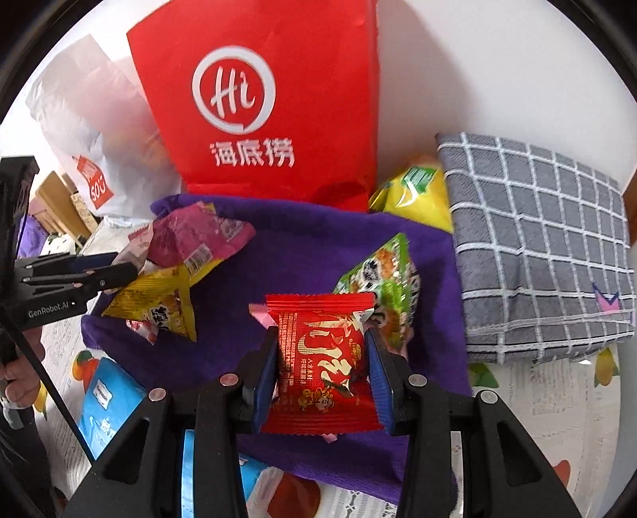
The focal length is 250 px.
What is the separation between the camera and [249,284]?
0.222 metres

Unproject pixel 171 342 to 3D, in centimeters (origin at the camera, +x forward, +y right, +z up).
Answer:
(19.0, -14.1, -6.7)

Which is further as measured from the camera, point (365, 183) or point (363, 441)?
point (365, 183)

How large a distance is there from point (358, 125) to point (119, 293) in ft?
0.775

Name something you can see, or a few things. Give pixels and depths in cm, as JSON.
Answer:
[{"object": "red paper bag", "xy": [271, 91], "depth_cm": 15.0}, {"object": "red packet", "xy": [321, 358], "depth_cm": 10.0}, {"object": "green snack", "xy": [382, 275], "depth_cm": 14.6}]

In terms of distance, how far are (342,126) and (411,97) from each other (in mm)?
129

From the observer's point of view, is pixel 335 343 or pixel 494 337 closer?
pixel 335 343

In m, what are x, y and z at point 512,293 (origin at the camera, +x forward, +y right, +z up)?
(0.154, 0.152, -0.018)

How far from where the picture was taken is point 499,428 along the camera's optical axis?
0.049 m

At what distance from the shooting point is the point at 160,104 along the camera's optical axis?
165 mm

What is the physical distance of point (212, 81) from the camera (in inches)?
5.69

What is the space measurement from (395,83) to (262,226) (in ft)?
0.726

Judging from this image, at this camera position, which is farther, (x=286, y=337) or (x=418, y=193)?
(x=418, y=193)

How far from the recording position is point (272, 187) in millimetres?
234

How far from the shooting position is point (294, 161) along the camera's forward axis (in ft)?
0.666

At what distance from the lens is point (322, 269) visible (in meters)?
0.225

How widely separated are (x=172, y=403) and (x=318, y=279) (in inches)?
6.56

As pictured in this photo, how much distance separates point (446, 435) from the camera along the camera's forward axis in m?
0.050
